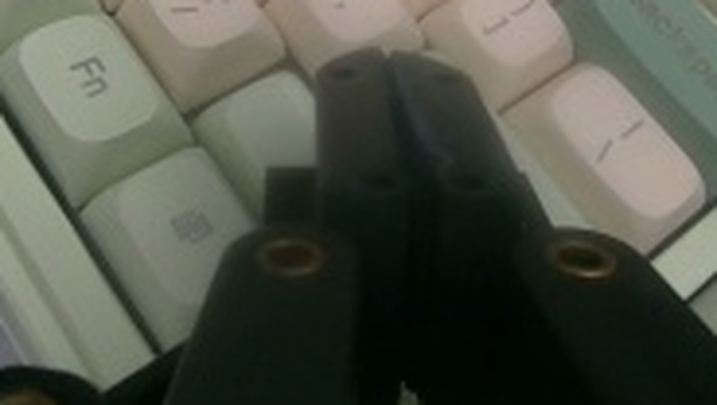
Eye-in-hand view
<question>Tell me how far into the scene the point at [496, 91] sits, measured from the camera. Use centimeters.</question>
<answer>Approximately 12.1 centimeters.</answer>
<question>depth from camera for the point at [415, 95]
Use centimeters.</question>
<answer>Approximately 9.0 centimeters.</answer>
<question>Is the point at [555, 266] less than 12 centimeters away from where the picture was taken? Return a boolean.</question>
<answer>True</answer>
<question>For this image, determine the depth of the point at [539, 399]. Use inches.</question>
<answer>Approximately 2.7 inches.</answer>
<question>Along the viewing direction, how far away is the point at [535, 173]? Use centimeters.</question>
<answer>Approximately 11.6 centimeters.</answer>
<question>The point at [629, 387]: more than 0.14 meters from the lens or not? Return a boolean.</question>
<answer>False</answer>
